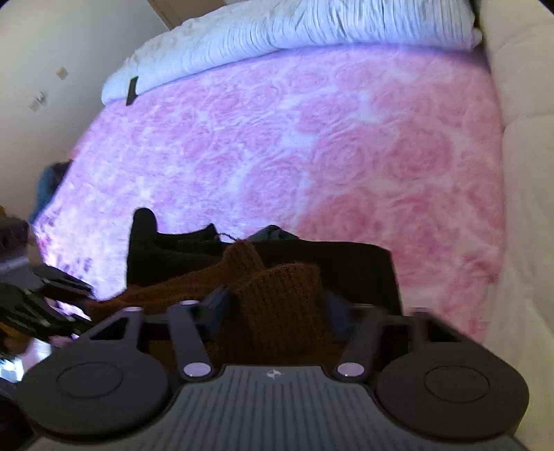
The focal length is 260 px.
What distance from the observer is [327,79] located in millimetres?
493

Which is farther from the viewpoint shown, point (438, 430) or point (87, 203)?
point (87, 203)

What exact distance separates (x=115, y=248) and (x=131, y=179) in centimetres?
21.8

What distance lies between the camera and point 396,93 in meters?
0.404

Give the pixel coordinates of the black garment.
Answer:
(346, 264)

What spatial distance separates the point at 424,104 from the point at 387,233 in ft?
0.897

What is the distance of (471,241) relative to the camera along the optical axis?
10.13 inches

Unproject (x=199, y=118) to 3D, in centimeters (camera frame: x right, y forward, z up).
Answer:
(-21.2, 61.9, 32.9)

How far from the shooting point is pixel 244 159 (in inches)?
18.52

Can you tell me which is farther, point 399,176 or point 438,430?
point 399,176

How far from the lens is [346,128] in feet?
1.347

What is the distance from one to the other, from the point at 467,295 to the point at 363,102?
0.375m

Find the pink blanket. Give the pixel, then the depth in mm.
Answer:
[311,138], 430 mm

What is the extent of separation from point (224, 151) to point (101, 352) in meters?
0.505

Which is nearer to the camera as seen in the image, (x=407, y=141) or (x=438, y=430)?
(x=438, y=430)

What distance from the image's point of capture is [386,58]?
17.96 inches

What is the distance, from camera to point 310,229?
355 mm

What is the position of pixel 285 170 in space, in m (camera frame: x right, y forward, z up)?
(0.011, 0.419, 0.117)

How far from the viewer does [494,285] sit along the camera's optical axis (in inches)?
8.82
